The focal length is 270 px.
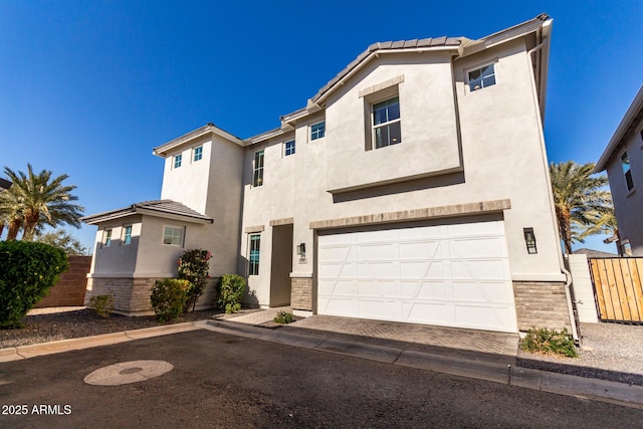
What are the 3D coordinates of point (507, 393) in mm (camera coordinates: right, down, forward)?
(2684, 2575, 3912)

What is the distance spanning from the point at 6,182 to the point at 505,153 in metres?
15.9

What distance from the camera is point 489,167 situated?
7.04m

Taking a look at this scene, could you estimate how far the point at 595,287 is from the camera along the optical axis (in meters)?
8.30

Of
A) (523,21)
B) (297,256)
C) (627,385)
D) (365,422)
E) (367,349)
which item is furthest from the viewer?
(297,256)

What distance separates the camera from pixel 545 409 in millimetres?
3441

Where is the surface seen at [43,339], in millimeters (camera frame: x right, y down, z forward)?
(-6739, 3022, 6590)

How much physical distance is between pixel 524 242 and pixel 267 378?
6.32 meters

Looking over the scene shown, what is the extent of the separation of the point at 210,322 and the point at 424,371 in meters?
7.02

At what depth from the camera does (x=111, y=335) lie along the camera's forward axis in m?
7.21

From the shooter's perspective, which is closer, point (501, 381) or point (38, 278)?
point (501, 381)

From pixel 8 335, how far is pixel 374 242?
9759mm

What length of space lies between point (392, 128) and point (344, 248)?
4281mm

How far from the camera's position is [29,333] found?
6996 millimetres

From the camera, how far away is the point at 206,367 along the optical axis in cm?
507

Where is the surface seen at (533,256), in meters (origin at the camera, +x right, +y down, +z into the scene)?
(4.90, 0.97, 6.27)

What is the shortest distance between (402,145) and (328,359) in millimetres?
5964

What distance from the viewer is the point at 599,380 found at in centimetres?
409

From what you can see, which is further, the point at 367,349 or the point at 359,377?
the point at 367,349

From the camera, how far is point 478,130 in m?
7.33

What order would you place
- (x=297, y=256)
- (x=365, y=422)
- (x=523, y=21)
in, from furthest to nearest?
1. (x=297, y=256)
2. (x=523, y=21)
3. (x=365, y=422)

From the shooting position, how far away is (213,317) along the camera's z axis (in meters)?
9.55

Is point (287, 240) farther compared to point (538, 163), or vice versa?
point (287, 240)
